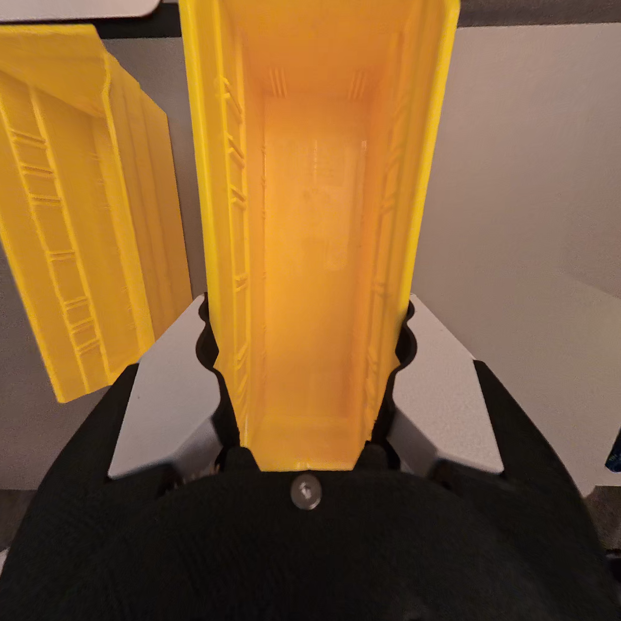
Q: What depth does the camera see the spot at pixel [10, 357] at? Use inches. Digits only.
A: 13.8
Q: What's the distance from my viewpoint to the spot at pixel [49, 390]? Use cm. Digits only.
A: 36.5
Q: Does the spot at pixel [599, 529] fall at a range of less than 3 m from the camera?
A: yep
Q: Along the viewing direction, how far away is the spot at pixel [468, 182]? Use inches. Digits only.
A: 10.7
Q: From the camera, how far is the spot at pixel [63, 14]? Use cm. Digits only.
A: 23.5
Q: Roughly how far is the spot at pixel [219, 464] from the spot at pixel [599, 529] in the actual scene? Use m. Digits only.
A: 2.336
